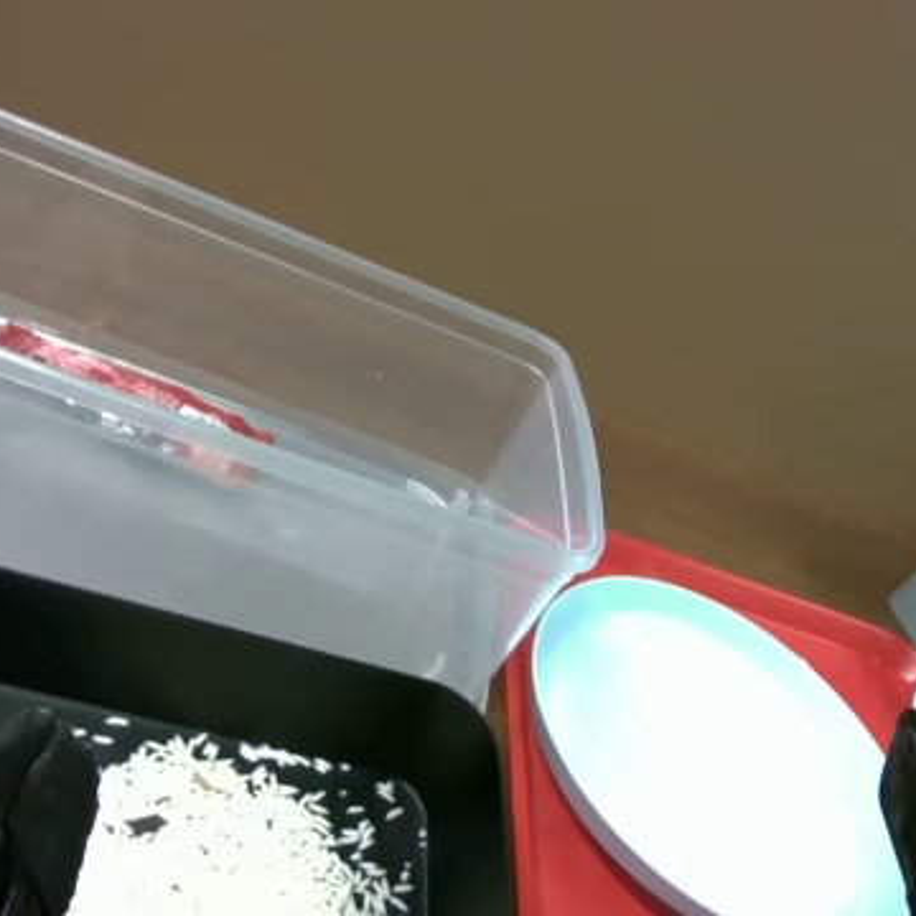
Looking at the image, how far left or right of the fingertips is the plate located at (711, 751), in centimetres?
9.9cm right.
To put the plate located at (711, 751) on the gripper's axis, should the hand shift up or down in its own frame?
Down.
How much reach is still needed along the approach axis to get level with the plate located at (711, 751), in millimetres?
204mm.
